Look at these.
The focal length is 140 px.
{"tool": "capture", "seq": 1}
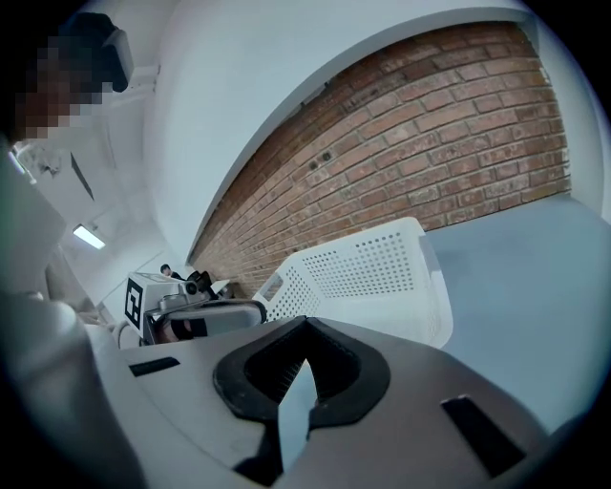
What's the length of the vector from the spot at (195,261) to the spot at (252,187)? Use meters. 2.900
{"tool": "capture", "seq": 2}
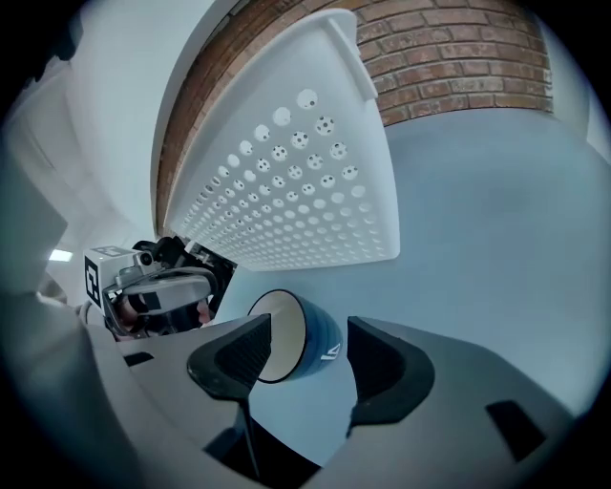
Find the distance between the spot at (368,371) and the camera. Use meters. 0.066
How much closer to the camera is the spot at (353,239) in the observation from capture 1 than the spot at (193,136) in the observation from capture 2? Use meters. 0.239
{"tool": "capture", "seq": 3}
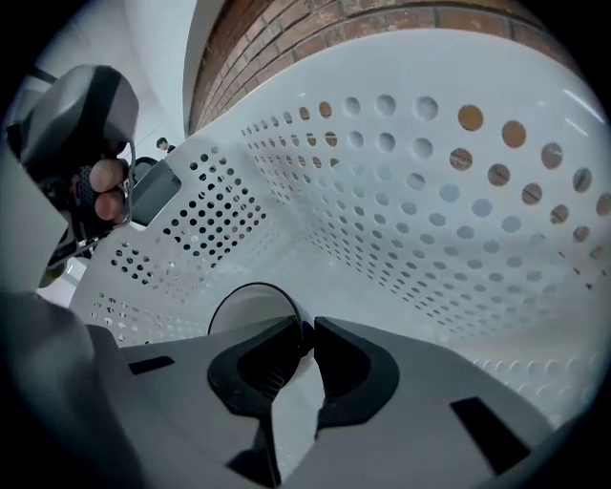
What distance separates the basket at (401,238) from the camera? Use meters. 0.086
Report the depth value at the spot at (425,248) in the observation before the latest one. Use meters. 0.171
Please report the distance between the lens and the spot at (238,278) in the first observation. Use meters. 1.769
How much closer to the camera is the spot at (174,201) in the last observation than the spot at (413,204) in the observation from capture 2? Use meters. 0.085
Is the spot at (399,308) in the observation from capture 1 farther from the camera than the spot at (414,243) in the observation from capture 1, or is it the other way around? spot at (399,308) in the observation from capture 1
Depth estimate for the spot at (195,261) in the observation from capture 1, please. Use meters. 2.704
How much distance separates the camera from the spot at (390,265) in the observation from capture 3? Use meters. 0.115
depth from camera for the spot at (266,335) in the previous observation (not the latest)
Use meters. 0.084
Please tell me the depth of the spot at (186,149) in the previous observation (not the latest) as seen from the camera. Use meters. 0.647
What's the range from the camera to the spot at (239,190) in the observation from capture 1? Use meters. 0.872
